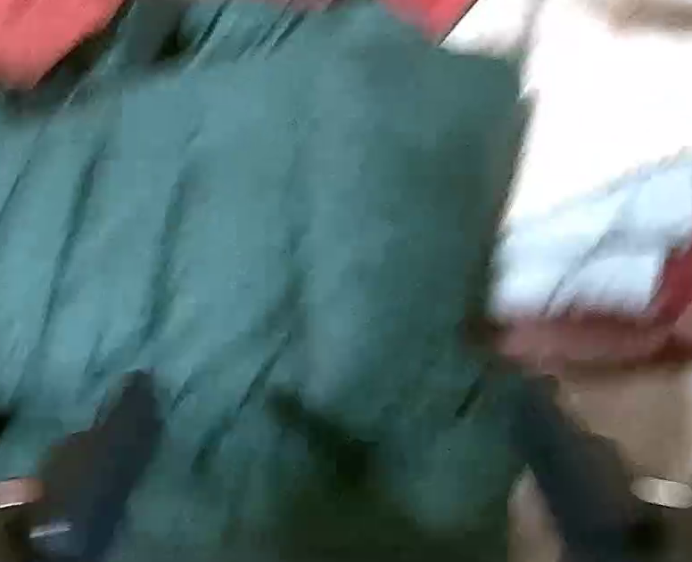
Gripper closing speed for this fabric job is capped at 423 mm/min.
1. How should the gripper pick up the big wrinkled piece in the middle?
Pinch a fold of the soft fabric gently between the fingers and lift slowly so it doesn't snag or drag its neighbours.
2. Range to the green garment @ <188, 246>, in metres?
around 0.207 m
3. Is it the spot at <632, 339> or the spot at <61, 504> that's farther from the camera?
the spot at <632, 339>
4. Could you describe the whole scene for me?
A large piece of wrinkled green fabric fills most of the blurry view, with two dark gripper fingers reaching in from the bottom. Red material shows along the top, and pale blue, white and dark red areas are visible on the right.
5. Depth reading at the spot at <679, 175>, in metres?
around 0.218 m
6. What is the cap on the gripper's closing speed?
423 mm/min
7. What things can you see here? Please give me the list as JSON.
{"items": ["wrinkled green fabric", "red fabric", "pale blue and white fabric", "dark red fabric", "two dark gripper fingers"]}
